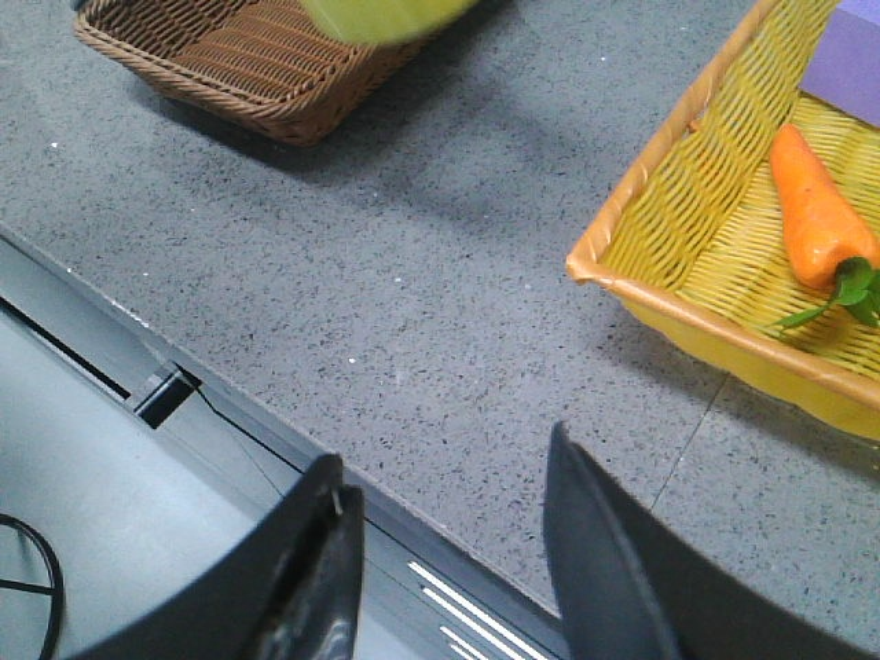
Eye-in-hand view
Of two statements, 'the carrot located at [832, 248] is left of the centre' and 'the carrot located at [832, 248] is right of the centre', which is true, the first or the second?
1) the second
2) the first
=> 1)
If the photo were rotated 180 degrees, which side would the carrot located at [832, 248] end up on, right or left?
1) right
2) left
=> 2)
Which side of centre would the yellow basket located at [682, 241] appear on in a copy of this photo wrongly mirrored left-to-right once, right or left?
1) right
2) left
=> 2)
